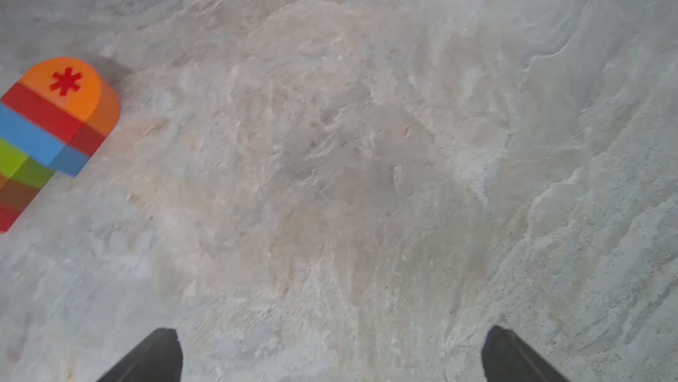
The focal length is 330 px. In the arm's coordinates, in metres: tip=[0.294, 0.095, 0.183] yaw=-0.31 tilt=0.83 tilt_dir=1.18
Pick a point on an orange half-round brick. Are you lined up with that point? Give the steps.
Orange half-round brick: pixel (63, 80)
Spot straight below the gripper: (312, 310)
Error right in the image ≈ -0.199 m
Error up in the image ≈ 0.155 m
Image right, in the arm's axes = (cos(yaw), sin(yaw)) = (cos(-0.31), sin(-0.31)) = (0.952, -0.305)
Image up, in the arm's axes = (-sin(yaw), cos(yaw)) = (0.305, 0.952)
Move = error right · image right + error up · image up = -0.199 · (0.952, -0.305) + 0.155 · (0.305, 0.952) = (-0.142, 0.208) m
New position = tip + move = (0.294, 0.095) + (-0.142, 0.208) = (0.152, 0.303) m
Distance to move = √((-0.142)² + 0.208²) = 0.252 m
Lined up (within 0.02 m)? 0.252 ≥ 0.02, so no
